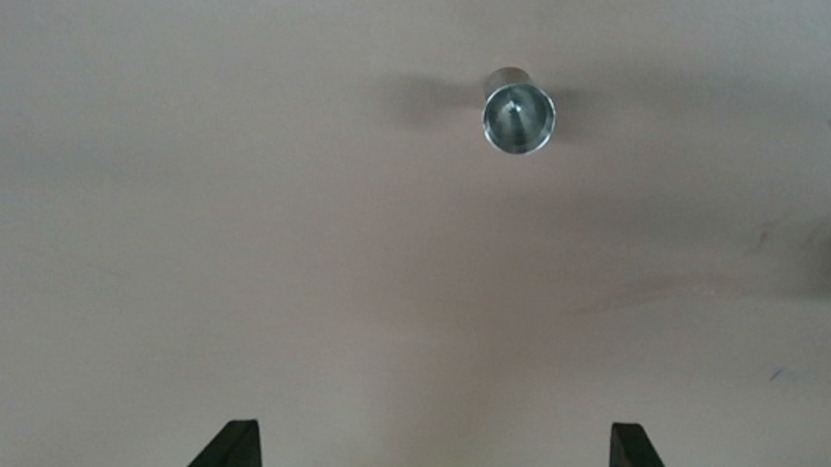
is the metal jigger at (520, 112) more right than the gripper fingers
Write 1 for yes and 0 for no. 1
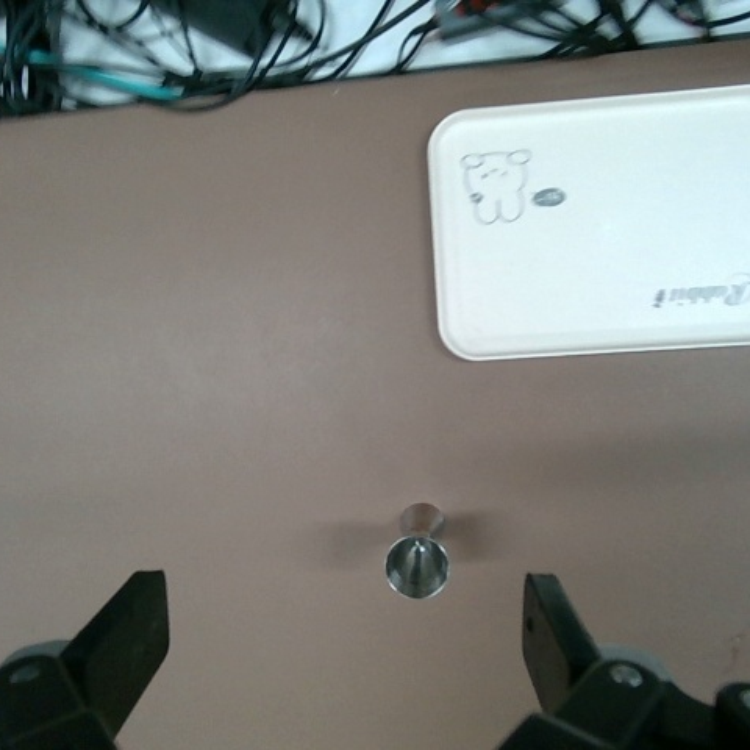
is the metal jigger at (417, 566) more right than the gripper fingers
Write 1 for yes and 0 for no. 1
